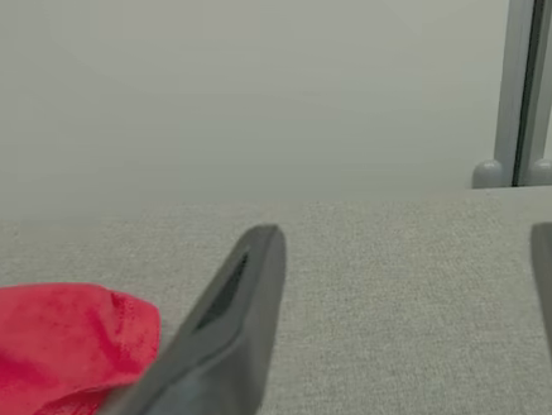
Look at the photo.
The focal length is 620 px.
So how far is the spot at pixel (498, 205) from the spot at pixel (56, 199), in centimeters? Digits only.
57.3
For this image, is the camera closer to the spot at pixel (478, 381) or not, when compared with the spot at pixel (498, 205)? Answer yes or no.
yes
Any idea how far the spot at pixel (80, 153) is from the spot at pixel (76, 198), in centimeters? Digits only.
5.7
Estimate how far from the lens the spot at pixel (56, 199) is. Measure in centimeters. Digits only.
81.5
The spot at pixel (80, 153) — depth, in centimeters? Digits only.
78.5
